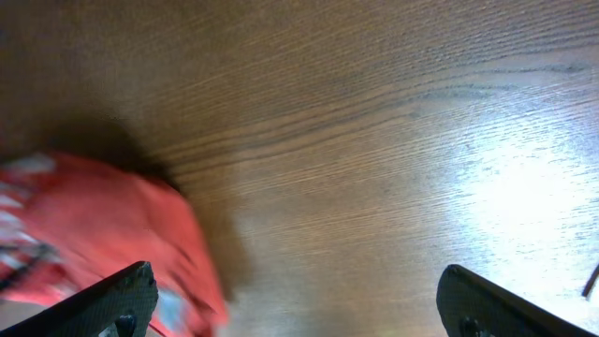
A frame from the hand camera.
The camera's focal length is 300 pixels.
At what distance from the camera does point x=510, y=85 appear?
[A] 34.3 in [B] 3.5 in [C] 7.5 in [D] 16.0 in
C
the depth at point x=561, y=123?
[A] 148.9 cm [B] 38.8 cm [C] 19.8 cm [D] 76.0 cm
C
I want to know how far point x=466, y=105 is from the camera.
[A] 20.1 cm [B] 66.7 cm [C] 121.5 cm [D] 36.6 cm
A
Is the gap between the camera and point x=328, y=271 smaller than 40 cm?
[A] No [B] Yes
B
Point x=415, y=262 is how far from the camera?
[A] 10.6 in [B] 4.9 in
A
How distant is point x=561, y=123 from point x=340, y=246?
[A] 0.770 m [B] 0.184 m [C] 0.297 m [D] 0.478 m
B
